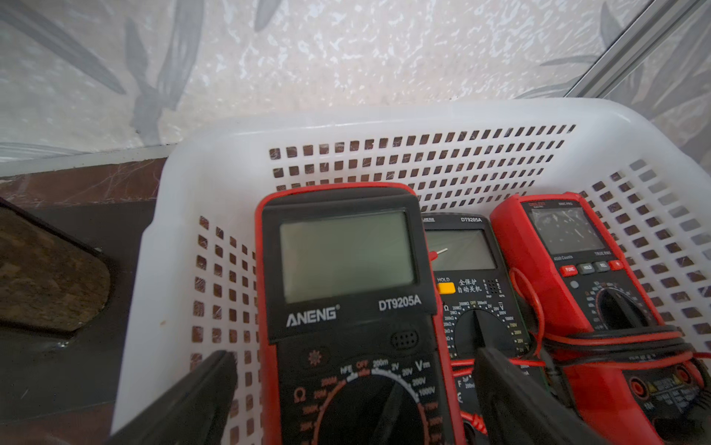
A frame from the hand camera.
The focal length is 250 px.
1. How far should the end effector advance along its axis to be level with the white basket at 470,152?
14.0cm.
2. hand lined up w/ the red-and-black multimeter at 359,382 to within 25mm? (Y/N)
Y.
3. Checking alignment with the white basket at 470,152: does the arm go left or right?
Right.
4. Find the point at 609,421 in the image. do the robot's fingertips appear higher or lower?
Higher.
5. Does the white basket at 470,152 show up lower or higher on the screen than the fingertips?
Higher.
